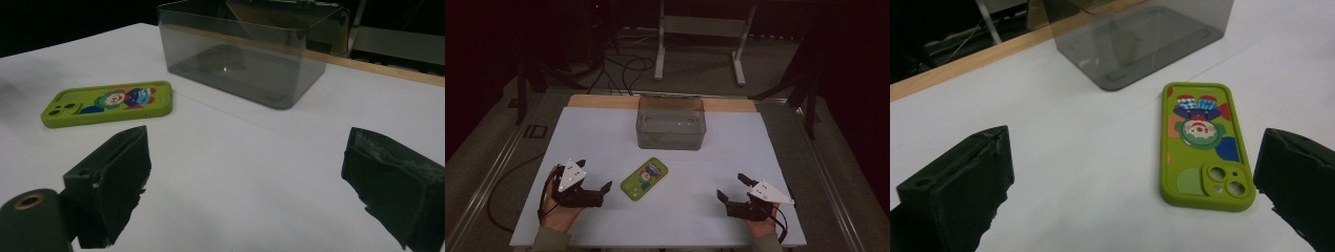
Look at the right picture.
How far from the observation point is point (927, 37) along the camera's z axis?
1494 mm

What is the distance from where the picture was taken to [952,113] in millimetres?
311

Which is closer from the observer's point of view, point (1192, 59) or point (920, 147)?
point (920, 147)

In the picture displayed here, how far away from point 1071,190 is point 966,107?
0.197m

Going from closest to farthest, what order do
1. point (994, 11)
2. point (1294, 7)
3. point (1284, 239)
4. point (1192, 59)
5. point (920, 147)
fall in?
point (1284, 239) → point (920, 147) → point (1192, 59) → point (1294, 7) → point (994, 11)

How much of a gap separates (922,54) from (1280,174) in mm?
1722

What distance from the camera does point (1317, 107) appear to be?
266 millimetres

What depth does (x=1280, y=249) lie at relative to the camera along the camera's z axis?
17.7cm

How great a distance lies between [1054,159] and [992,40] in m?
1.667

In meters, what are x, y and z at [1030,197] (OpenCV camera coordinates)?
(-0.075, 0.065, 0.222)

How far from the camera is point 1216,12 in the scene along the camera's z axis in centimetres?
33.5

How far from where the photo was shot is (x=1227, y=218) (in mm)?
195

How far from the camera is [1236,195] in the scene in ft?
0.634

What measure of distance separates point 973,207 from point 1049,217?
0.152 meters

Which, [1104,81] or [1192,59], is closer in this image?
[1104,81]

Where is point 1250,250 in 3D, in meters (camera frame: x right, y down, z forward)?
(0.100, 0.091, 0.178)

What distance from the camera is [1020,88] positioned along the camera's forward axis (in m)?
0.333

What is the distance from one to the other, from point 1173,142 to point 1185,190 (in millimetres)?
50

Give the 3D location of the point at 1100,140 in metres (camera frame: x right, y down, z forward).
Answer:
(-0.013, 0.015, 0.261)

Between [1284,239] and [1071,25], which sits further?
[1071,25]

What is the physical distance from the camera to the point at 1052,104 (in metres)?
0.306

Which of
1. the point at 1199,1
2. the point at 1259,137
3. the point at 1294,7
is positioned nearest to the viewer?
the point at 1259,137

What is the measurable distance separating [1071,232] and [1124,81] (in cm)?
18.6
